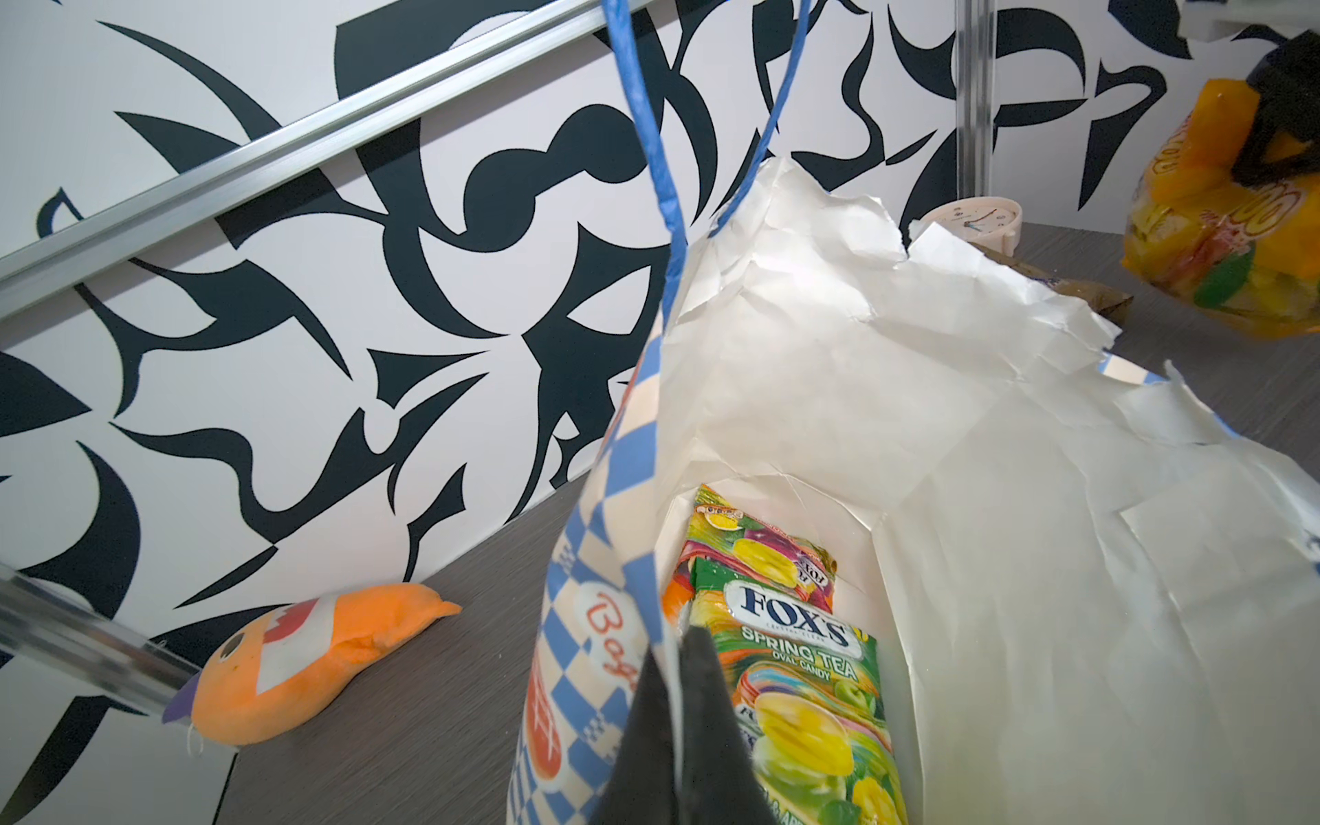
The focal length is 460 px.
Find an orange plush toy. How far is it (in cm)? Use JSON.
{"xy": [282, 668], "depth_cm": 40.7}
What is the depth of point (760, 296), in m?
0.228
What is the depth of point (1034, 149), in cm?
65.3
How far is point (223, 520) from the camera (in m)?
0.464
